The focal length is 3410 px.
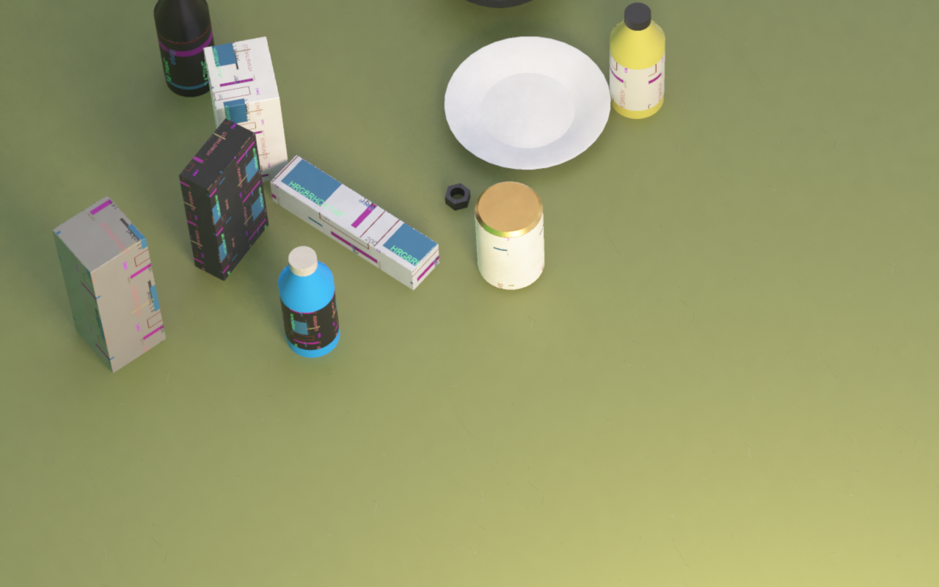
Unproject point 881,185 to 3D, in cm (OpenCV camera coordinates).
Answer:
(46.2, -12.1, 382.5)

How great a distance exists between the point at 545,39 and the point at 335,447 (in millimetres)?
582

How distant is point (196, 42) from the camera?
385.0cm

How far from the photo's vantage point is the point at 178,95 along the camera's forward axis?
3.930 m

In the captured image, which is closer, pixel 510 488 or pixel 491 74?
pixel 510 488

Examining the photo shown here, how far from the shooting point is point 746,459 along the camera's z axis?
142.98 inches

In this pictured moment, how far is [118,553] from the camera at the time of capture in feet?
11.793

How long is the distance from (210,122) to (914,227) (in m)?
0.809

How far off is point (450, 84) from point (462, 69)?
0.086ft

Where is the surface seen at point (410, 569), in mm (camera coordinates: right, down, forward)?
(-62, 289, 3572)

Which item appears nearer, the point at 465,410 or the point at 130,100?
the point at 465,410

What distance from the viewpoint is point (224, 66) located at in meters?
3.761

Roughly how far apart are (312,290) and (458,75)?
402mm

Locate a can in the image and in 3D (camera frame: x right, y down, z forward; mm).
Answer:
(510, 235), at (44, -62, 3673)

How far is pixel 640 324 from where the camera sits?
3732mm

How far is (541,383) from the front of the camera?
3694mm

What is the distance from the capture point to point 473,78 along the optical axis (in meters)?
3.913
